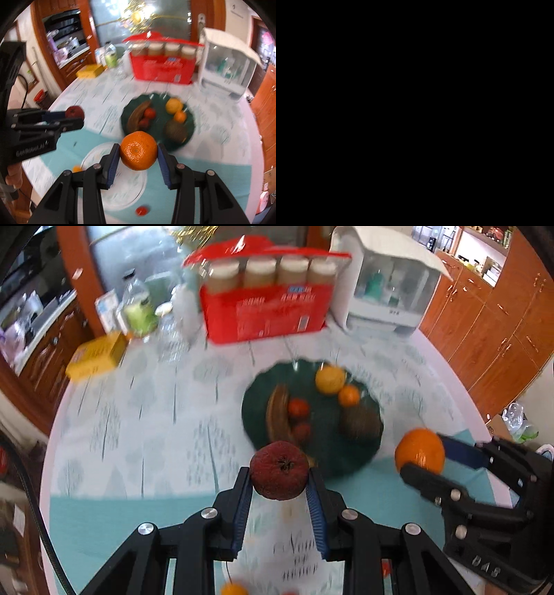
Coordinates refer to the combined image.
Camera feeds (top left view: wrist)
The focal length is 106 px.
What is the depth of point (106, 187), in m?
0.063
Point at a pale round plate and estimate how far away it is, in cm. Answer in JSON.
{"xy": [96, 155], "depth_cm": 29.1}
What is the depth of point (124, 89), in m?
0.466
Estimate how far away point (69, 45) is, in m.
1.077
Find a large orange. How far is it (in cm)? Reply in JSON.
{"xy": [139, 150], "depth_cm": 10.6}
